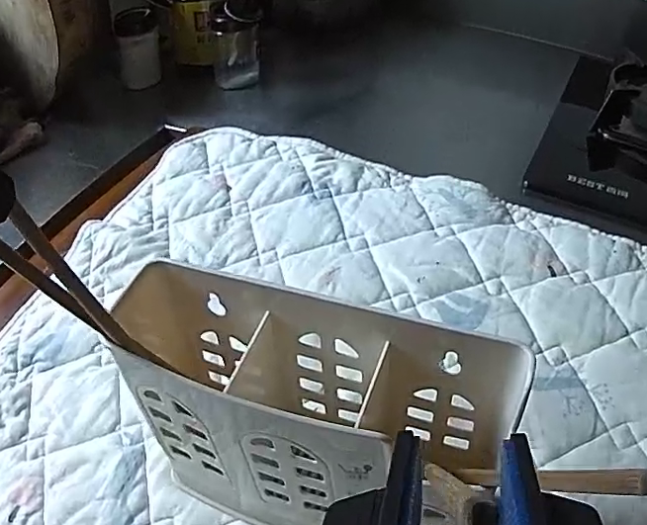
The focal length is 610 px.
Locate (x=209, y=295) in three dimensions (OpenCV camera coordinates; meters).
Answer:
(-0.059, 0.016, 0.308)

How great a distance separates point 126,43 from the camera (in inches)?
30.75

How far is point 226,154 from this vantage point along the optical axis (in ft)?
2.091

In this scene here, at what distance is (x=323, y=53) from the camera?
886 mm

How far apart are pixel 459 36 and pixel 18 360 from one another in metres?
0.810

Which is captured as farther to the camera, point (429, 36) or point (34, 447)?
point (429, 36)

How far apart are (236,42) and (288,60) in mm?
106

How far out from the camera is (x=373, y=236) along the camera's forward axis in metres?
0.530

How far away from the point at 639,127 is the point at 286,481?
24.93 inches

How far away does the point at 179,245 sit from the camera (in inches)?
21.05

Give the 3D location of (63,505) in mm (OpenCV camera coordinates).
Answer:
(-178, 153, 354)

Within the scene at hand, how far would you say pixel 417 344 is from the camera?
0.278 meters

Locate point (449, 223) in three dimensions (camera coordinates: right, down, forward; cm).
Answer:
(11.2, -3.5, 53.8)

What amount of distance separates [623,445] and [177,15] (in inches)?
29.58

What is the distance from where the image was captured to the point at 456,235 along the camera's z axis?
527 millimetres

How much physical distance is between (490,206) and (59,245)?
1.369 feet

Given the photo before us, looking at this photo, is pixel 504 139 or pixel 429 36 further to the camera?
pixel 429 36

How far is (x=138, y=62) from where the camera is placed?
80.2 cm

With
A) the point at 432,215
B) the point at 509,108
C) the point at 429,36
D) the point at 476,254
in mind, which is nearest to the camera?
the point at 476,254

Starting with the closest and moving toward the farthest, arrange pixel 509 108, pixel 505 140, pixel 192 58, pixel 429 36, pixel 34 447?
1. pixel 34 447
2. pixel 505 140
3. pixel 509 108
4. pixel 192 58
5. pixel 429 36

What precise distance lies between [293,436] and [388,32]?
0.837m

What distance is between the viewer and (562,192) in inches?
24.26

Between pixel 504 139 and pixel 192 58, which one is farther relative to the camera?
pixel 192 58
